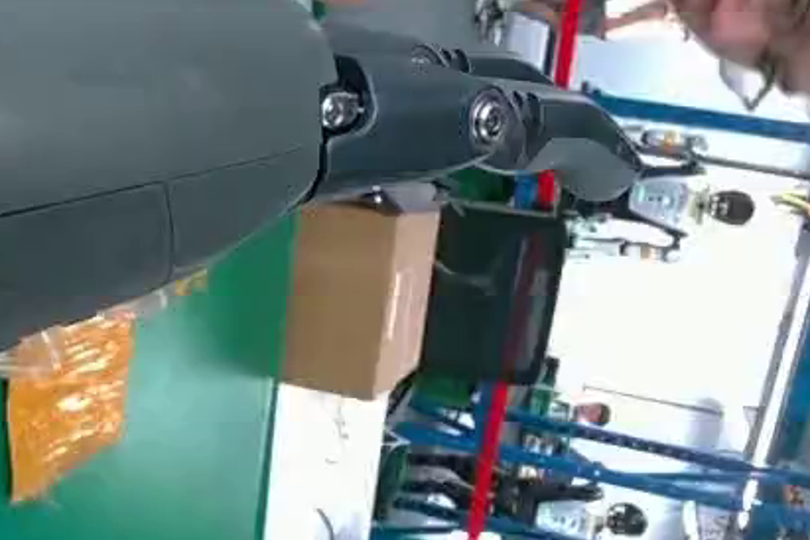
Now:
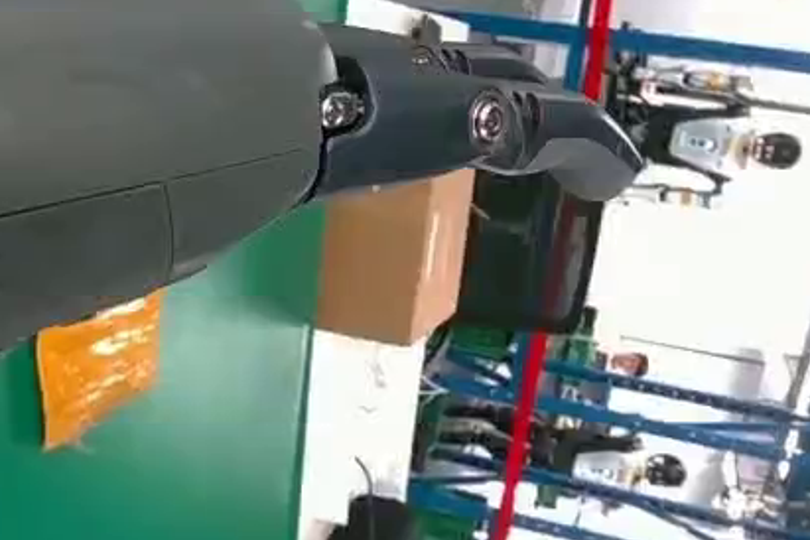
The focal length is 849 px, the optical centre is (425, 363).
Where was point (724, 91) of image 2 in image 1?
[679, 150]
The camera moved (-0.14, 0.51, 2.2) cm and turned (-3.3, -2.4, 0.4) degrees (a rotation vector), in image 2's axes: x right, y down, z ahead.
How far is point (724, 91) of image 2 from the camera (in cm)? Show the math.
Same point in image 1: (679, 150)
Lens distortion: small
Without the rotation = (679, 150) rotated by (3.3, 2.4, -0.4) degrees = (721, 92)
Shift in x = 721 - 724 = -3 px, too small to triangulate
Depth by eye ≈ 335.2 cm
